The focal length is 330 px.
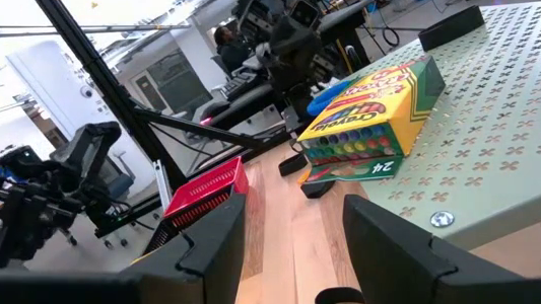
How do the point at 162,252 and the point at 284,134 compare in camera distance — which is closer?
the point at 162,252

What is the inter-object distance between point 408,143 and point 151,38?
4.488m

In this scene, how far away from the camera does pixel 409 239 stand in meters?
0.072

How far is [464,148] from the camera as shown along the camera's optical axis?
6.85 inches

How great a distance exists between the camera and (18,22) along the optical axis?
3.460 meters

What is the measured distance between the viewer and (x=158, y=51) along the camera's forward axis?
13.638ft

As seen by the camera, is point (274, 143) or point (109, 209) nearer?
point (274, 143)

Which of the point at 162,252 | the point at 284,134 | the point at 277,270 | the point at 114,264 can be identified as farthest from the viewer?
the point at 114,264

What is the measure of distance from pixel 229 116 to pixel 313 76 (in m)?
0.600

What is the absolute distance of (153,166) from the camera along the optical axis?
0.786 meters

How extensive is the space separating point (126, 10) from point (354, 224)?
4.706 m

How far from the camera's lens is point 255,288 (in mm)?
378

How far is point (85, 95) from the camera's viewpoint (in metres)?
3.589

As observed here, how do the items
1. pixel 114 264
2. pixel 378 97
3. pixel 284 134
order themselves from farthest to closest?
pixel 114 264
pixel 284 134
pixel 378 97

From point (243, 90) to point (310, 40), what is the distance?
77.2cm

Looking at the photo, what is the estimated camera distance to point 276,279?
374 millimetres

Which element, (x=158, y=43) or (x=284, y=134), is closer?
(x=284, y=134)

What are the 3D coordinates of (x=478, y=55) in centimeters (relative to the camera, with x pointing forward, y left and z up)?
(26.8, -16.8, 7.8)

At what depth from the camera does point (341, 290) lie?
298 mm

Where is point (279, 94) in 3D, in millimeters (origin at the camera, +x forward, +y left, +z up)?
(752, -20, 130)

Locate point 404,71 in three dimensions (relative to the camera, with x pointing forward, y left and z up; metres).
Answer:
(0.249, -0.100, 0.061)

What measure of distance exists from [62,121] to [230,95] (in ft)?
9.606

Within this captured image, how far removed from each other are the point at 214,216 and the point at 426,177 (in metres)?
0.126
